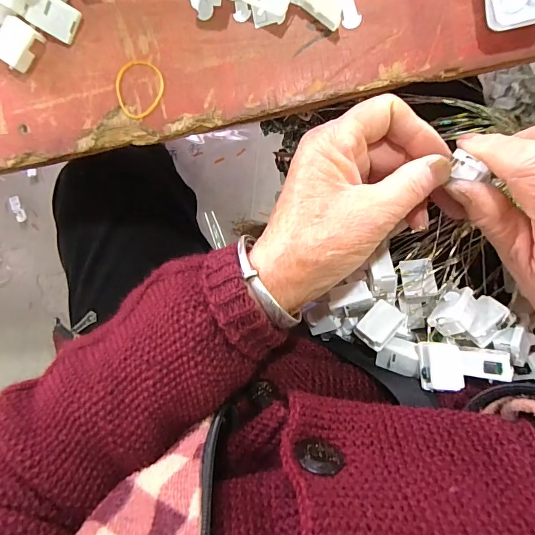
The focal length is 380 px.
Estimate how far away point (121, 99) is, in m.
0.22
